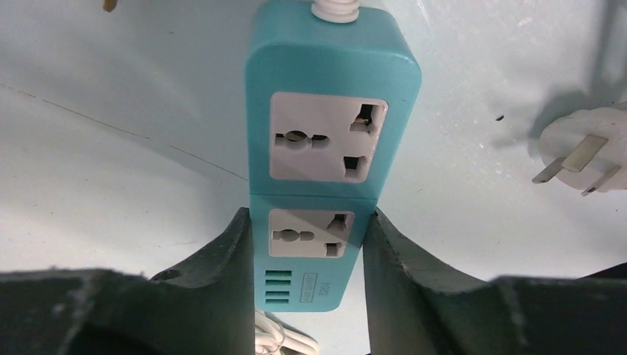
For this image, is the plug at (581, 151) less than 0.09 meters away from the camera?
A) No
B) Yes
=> A
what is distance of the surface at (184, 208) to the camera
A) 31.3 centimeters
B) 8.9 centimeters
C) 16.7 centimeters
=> C
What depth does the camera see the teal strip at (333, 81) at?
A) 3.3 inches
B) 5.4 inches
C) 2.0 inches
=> A
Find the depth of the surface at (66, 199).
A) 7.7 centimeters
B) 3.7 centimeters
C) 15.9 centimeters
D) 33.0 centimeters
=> C
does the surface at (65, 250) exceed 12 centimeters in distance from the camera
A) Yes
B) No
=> A
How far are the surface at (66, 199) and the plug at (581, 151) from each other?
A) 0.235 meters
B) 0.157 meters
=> A
